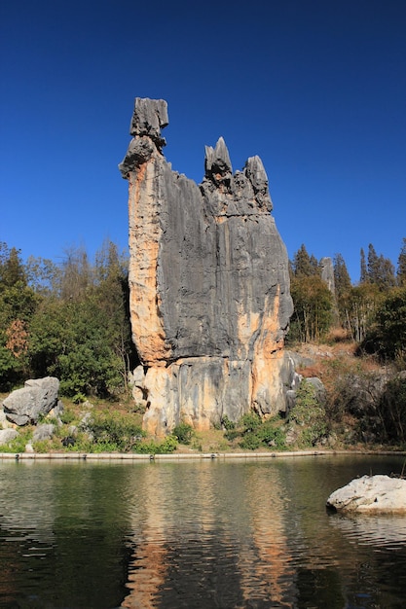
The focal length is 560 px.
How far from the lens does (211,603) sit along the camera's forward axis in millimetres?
6371

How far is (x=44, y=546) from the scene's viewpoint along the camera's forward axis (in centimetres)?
879

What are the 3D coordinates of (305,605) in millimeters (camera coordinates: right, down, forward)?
(1155, 3405, 6336)

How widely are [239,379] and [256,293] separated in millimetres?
4299

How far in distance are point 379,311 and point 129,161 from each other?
676 inches

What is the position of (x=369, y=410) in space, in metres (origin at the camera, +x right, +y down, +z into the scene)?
(7.76, 4.92, 26.14)

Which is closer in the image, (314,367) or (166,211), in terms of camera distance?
(166,211)

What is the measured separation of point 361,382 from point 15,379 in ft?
57.9

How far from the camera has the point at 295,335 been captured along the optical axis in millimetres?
38344

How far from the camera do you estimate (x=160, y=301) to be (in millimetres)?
24906

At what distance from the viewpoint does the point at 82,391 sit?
28.1m

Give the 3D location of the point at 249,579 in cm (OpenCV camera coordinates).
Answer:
(60, 352, 718)

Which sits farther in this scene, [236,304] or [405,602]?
[236,304]

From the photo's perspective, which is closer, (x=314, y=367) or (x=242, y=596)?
(x=242, y=596)

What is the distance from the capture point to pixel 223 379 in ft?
88.2

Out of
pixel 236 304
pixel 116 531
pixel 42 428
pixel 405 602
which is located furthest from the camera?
pixel 236 304

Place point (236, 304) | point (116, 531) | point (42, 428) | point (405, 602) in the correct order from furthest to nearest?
point (236, 304)
point (42, 428)
point (116, 531)
point (405, 602)

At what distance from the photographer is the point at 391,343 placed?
105 ft

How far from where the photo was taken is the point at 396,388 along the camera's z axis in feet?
81.9

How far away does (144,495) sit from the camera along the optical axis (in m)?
13.3

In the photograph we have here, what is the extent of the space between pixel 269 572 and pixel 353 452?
16638 millimetres

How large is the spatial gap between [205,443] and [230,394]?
10.1 feet

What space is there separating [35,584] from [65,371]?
68.5 ft
